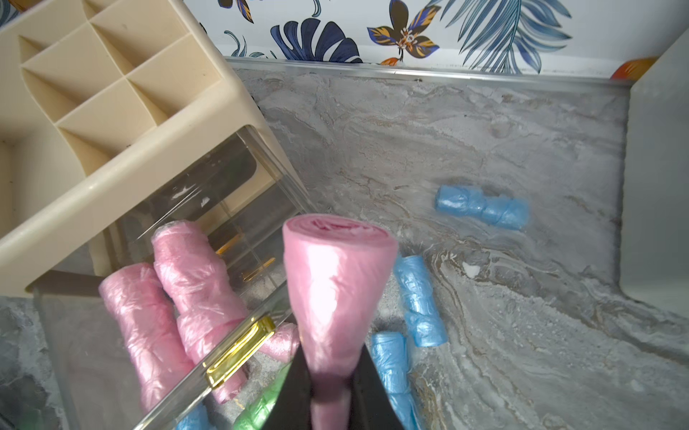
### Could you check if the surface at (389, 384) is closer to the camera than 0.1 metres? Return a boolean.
false

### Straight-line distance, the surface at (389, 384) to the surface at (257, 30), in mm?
677 millimetres

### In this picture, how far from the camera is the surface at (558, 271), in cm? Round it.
30 centimetres

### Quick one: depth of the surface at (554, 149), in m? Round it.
0.36 metres

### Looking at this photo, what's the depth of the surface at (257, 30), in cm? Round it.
55 centimetres

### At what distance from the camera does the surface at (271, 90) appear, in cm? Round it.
52 centimetres

